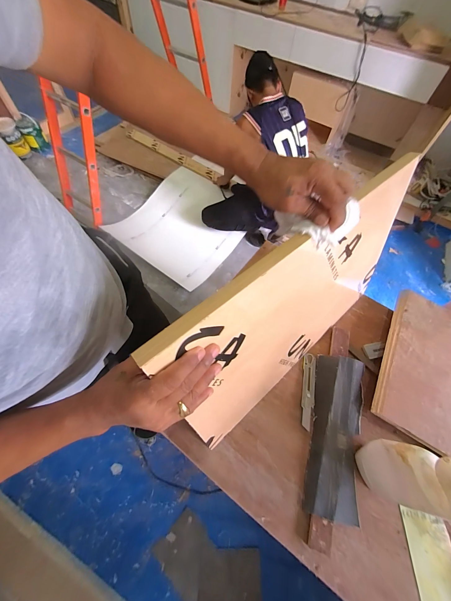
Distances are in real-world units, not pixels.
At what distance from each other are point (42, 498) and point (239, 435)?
107.4cm

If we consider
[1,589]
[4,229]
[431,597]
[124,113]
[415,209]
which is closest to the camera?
[4,229]

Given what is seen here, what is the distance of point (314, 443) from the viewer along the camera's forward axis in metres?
0.50

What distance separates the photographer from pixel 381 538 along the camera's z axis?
0.45 meters

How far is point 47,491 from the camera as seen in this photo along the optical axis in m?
1.02

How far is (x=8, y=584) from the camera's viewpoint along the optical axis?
860 mm

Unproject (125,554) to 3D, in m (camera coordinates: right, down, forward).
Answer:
(-0.399, 1.009, 0.960)

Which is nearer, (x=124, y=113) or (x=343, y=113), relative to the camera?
(x=124, y=113)

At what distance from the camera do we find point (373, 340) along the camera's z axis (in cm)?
63.8

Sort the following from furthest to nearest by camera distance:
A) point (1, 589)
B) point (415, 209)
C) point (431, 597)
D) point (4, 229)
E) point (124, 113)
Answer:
point (415, 209), point (1, 589), point (431, 597), point (124, 113), point (4, 229)

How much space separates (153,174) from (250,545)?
247.5 centimetres

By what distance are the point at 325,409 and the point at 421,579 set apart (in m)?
0.30

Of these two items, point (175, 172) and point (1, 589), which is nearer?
point (1, 589)

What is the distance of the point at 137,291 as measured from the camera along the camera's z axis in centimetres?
61.8

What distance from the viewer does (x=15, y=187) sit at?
0.19 meters

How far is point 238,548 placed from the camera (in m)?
0.99

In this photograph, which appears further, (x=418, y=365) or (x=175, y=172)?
(x=175, y=172)

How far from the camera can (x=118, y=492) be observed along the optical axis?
3.439 feet

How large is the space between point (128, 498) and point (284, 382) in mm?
984

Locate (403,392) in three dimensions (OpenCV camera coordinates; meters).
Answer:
(0.380, 0.196, 0.516)

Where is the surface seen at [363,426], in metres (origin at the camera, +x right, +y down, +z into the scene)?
(0.306, 0.281, 0.538)

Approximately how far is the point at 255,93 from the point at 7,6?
1471 millimetres

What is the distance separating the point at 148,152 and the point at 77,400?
243.2 cm
